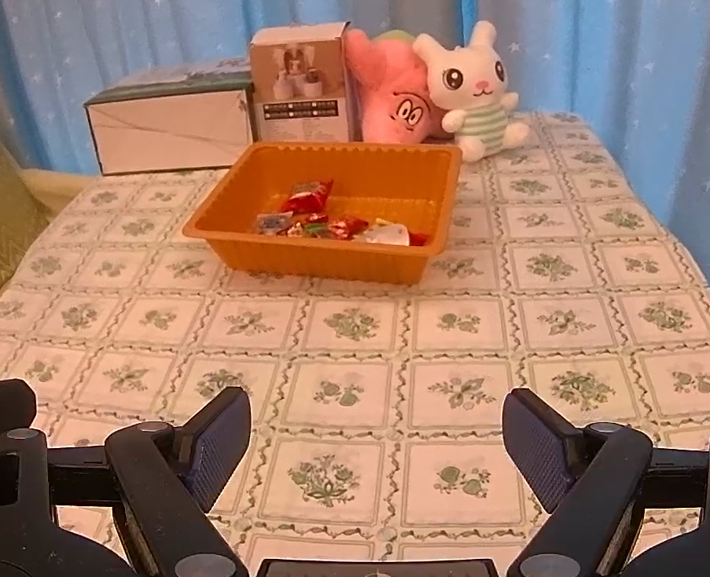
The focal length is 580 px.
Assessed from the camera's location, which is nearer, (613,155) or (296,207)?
(296,207)

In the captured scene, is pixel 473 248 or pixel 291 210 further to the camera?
pixel 291 210

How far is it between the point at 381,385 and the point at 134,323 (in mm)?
273

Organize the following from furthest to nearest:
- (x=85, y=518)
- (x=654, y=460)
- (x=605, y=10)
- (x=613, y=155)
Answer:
(x=613, y=155) → (x=605, y=10) → (x=85, y=518) → (x=654, y=460)

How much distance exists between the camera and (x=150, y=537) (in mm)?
64

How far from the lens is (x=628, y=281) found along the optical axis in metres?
0.560

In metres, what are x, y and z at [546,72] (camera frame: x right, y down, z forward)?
(0.324, -0.365, 0.916)

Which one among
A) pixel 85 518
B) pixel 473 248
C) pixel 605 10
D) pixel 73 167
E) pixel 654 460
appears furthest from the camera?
pixel 73 167

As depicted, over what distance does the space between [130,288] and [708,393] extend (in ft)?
1.960

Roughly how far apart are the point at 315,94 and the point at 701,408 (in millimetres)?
638

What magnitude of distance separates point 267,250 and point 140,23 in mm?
874

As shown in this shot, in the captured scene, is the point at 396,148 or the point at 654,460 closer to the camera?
the point at 654,460

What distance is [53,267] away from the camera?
2.226ft

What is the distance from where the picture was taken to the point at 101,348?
55.4 cm

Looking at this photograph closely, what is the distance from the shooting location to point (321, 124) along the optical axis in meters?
0.830

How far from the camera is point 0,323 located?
23.40 inches

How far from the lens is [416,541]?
0.367 meters

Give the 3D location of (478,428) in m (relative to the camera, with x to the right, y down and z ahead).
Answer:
(0.095, 0.109, 0.441)

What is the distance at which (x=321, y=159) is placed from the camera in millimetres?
725

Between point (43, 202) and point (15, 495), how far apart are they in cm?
154.7

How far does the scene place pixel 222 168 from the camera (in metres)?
0.858

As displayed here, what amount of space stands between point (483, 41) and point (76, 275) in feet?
2.062

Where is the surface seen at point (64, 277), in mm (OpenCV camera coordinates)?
(-356, -11, 661)
